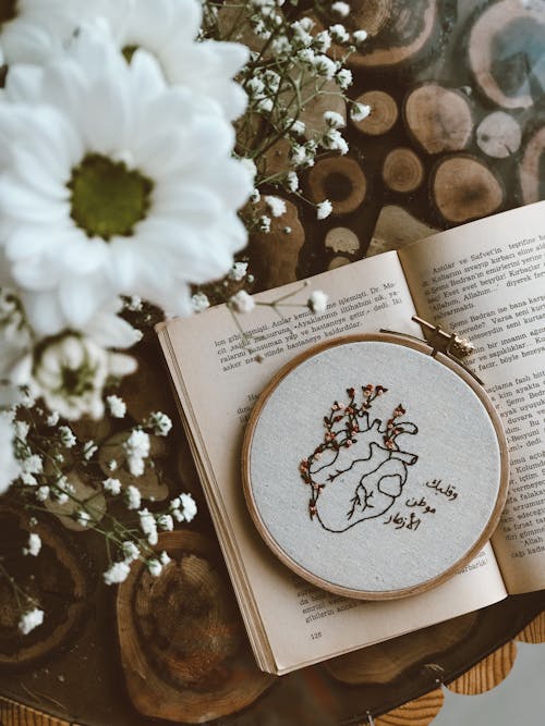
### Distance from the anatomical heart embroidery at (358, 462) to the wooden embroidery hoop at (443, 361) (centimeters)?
That's roughly 7.0cm.

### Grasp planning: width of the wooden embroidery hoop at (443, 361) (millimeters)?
141mm or so.

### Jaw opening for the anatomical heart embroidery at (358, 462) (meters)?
I'd put it at 0.051m.

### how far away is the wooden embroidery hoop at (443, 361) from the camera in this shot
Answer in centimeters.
Approximately 61.6cm.

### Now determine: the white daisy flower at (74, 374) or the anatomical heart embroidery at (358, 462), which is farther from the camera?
It's the anatomical heart embroidery.

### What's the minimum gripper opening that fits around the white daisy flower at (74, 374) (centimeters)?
Roughly 4.1cm.

